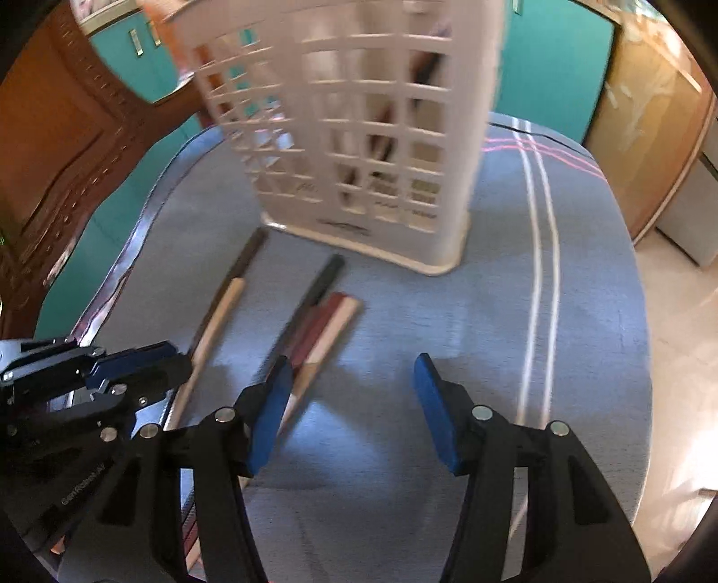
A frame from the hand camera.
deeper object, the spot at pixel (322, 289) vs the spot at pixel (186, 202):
the spot at pixel (186, 202)
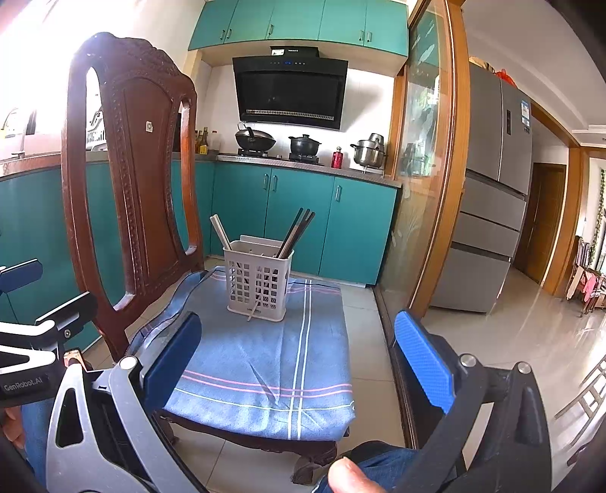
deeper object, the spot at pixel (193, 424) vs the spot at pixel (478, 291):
the spot at pixel (478, 291)
